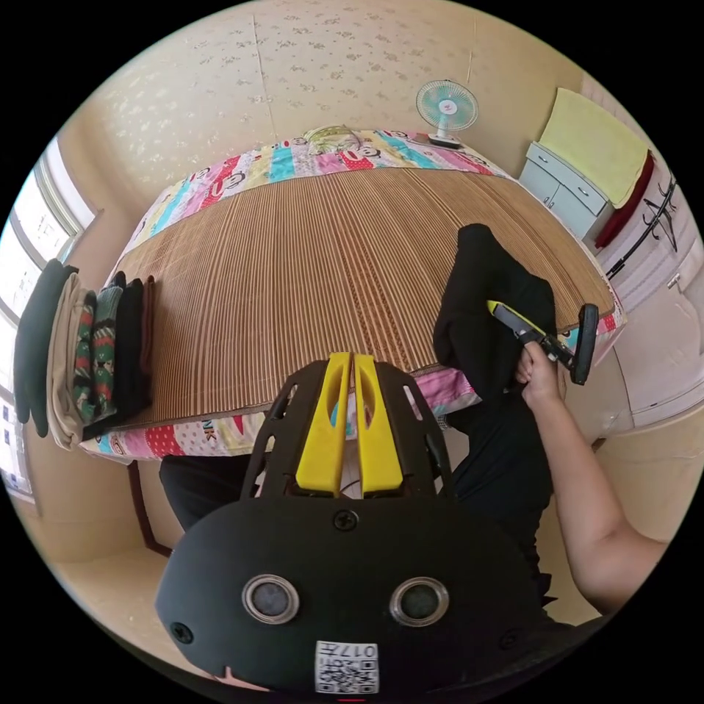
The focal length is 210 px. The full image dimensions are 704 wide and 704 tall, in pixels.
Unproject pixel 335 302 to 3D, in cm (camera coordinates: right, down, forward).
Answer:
(-3.9, -11.4, 46.9)

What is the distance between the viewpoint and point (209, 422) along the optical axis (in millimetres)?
377

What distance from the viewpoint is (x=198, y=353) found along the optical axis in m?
0.431

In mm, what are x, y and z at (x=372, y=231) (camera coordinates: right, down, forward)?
(59, -360, 559)

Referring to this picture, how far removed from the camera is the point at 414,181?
70.5cm

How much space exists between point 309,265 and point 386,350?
30.8 centimetres

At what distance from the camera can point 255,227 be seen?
60.2 centimetres

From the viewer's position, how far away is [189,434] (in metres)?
0.367

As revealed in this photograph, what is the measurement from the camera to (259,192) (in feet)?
2.359

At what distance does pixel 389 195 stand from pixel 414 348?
2.065ft

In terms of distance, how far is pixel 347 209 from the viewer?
0.616 meters

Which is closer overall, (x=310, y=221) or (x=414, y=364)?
(x=414, y=364)

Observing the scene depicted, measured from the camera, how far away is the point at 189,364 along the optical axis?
0.422 metres

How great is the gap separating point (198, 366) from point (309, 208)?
0.625m

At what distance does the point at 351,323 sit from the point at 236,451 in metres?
0.374

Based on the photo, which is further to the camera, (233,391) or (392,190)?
(392,190)

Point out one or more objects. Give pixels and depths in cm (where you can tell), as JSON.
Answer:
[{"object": "bamboo mat", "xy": [308, 264], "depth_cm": 51.8}, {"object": "small fan", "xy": [445, 109]}, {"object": "pale cabinet", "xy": [561, 194]}, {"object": "black long sleeve", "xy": [480, 308]}]
